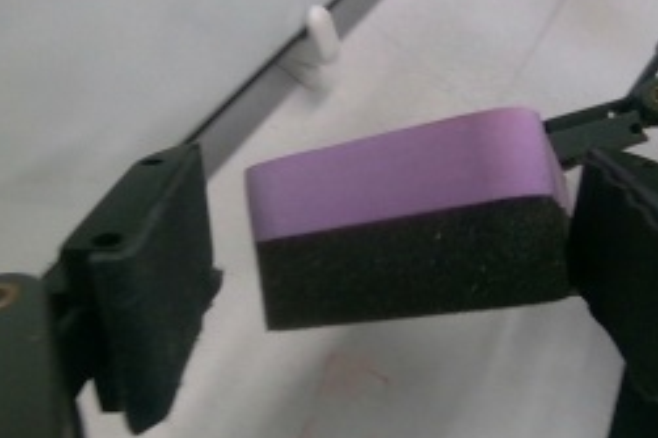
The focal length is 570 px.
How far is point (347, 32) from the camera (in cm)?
27.4
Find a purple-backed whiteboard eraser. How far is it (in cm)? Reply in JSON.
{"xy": [412, 219], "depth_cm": 10.0}
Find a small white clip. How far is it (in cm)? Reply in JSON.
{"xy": [315, 48], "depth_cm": 22.8}
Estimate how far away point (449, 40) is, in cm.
30.3
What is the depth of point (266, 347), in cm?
19.3
